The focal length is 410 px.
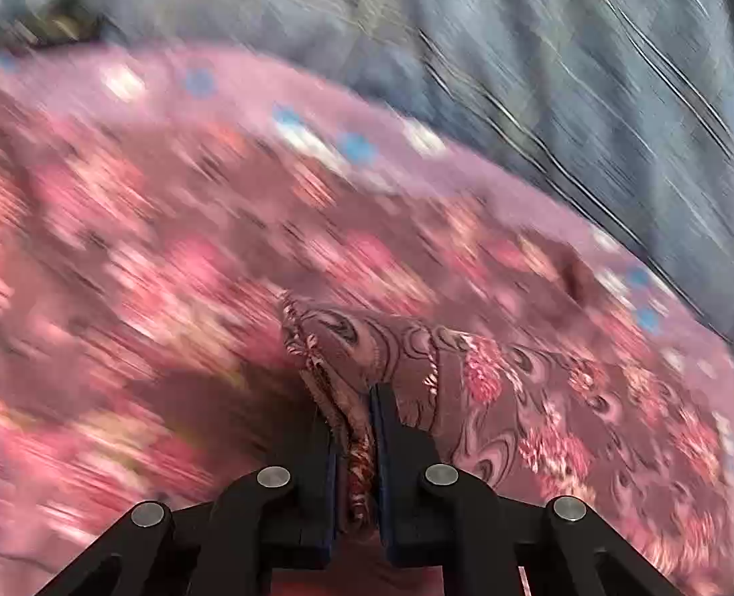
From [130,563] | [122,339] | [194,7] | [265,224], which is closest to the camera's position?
[130,563]

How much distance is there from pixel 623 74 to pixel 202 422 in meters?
0.37

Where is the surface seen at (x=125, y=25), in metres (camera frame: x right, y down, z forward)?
(-0.207, -0.235, 0.254)

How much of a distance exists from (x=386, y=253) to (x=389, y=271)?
1.2cm

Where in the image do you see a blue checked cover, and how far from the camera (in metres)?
[549, 34], 0.251 metres

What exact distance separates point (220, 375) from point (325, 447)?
5.6 centimetres

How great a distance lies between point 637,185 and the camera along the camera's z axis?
0.30 meters

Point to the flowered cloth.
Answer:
(515, 402)

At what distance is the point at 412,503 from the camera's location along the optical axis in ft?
0.24

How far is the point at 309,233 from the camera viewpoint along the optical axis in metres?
0.19

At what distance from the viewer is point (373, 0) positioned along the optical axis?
0.826 ft

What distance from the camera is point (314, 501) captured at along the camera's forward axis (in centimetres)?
7.3

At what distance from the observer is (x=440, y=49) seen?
0.880ft

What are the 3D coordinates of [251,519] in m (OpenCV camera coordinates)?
(-0.020, 0.040, 0.064)

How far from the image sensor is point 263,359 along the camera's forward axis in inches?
5.38

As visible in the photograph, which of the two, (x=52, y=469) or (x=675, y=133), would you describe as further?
(x=675, y=133)

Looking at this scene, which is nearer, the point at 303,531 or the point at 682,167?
the point at 303,531

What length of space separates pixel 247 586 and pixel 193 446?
0.07 metres

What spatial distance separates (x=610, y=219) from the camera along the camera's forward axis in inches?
12.67
